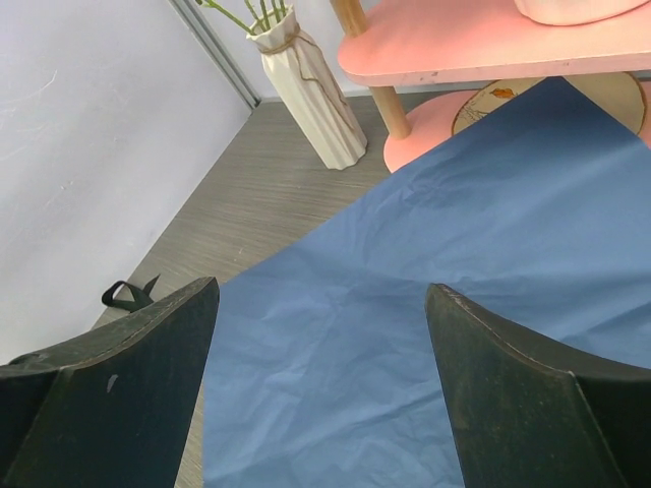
Given the spot at [315, 68] and the spot at [517, 108], return the one farther from the camera.
(1) the spot at [315, 68] (2) the spot at [517, 108]
(1) the spot at [315, 68]
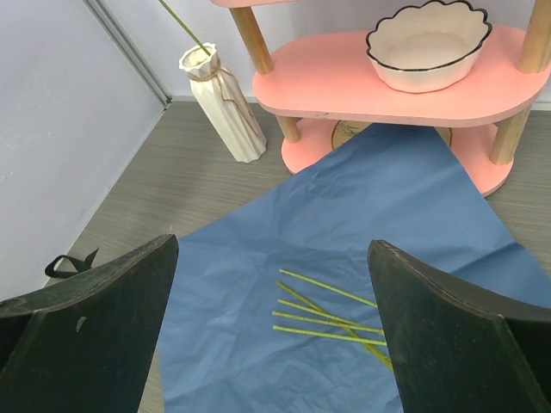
Given the spot at [396, 391] and the spot at [281, 30], return the one farther from the camera.
(1) the spot at [396, 391] (2) the spot at [281, 30]
(2) the spot at [281, 30]
